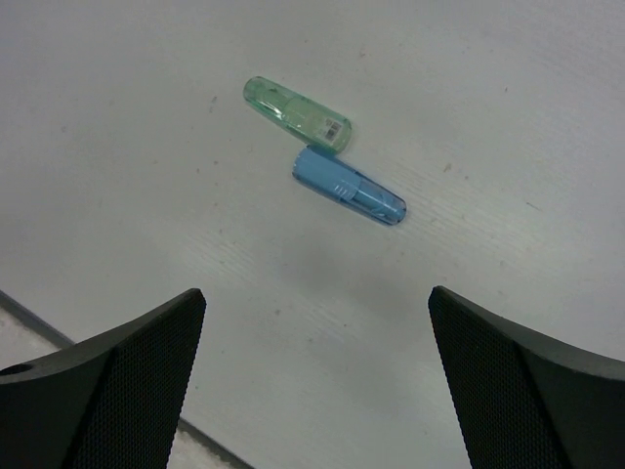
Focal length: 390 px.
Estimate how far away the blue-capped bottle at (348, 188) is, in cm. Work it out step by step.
Physical size ≈ 8.3 cm
Opposite edges: (298, 157), (400, 220)
Apparent size = √((400 − 298)² + (220 − 157)²) = 120 px
Depth = focal length × physical size / apparent size = 390 × 8.3 / 120 = 27.0 cm
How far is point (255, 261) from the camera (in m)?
0.287
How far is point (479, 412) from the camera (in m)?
0.103
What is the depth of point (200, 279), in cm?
29.4
